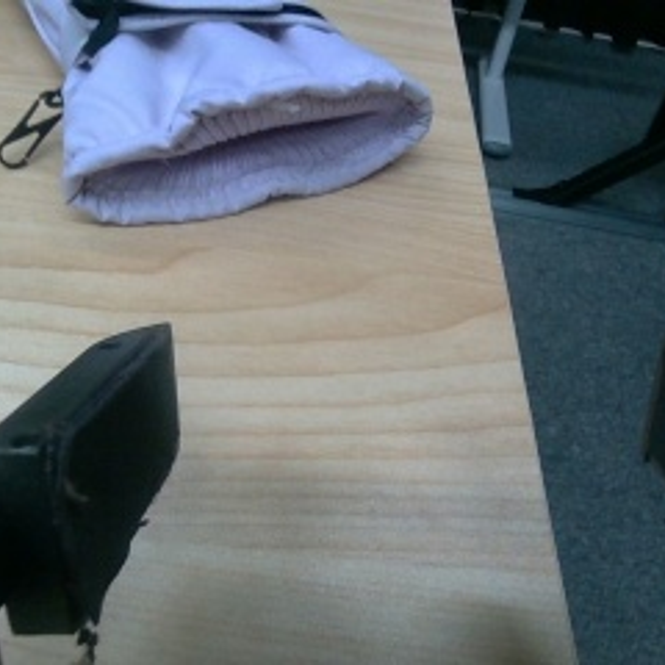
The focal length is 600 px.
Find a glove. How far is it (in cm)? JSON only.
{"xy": [231, 109], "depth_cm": 16.2}
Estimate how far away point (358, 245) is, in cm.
18.2
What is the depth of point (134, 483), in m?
0.080
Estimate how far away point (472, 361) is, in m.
0.157
